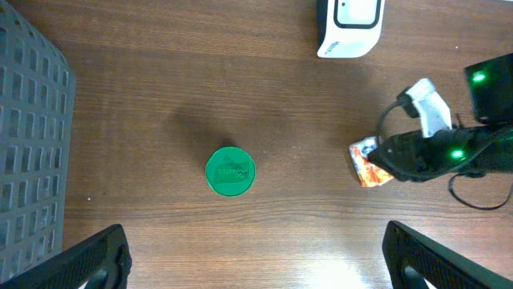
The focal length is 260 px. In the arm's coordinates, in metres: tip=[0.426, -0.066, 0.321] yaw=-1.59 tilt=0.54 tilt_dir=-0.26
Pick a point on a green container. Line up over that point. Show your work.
Green container: pixel (230, 169)
Spot straight below the gripper: (230, 183)
Error right in the picture ≈ 0.001 m
Error up in the picture ≈ 0.017 m
Picture right, in the arm's axes = (cos(yaw), sin(yaw)) = (cos(-1.59), sin(-1.59)) = (-0.019, -1.000)
Picture up, in the arm's axes = (-sin(yaw), cos(yaw)) = (1.000, -0.019)
Move = error right * picture right + error up * picture up = 0.001 * (-0.019, -1.000) + 0.017 * (1.000, -0.019) = (0.017, -0.001) m
New position = tip + move = (0.426, -0.066) + (0.017, -0.001) = (0.443, -0.067) m
Distance to move = sqrt(0.017^2 + (-0.001)^2) = 0.017 m
Lined up to begin with (within 0.02 m)? 0.017 < 0.02, so yes
